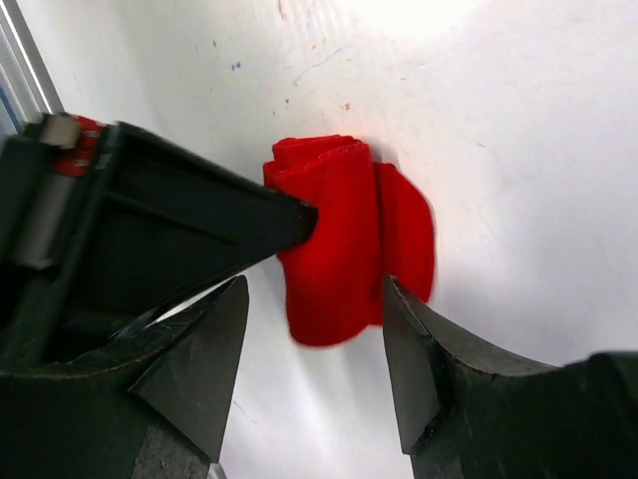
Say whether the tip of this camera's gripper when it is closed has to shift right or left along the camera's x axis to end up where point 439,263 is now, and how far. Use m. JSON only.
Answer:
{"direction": "right", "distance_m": 0.053}

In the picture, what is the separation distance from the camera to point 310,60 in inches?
6.37

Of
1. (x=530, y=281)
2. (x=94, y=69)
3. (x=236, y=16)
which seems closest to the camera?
(x=530, y=281)

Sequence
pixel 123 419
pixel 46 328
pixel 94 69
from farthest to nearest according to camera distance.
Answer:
pixel 94 69 → pixel 46 328 → pixel 123 419

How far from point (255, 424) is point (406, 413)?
250mm

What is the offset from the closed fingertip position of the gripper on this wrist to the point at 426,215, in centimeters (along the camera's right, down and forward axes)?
(4.5, -2.8, 0.9)

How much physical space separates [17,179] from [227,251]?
0.06 metres

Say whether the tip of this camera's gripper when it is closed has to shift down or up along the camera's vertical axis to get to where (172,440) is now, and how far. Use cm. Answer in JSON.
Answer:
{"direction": "down", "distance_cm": 2.4}

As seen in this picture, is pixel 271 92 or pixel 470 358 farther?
pixel 271 92

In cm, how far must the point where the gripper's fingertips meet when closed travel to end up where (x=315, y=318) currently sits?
2.0

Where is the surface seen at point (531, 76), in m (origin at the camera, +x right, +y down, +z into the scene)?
(0.064, -0.050, 0.121)

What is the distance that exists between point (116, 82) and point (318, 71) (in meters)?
0.15

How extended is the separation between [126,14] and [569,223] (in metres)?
0.24

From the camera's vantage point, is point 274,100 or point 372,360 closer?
point 274,100

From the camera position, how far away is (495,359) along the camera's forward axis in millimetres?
73

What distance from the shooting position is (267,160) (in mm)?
196

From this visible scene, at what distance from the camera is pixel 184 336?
89mm

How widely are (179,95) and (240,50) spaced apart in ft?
0.17

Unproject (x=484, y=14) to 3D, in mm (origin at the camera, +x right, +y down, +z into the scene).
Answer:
(50, -70, 122)

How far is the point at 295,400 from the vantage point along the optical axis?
0.27 meters

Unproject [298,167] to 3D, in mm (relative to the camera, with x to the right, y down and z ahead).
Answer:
(-11, -28, 156)

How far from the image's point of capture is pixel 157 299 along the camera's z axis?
0.422 ft

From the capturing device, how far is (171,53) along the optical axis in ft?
0.67

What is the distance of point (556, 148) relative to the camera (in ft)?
0.41

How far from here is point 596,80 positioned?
11.3cm

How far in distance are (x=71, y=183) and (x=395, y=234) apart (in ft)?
0.38
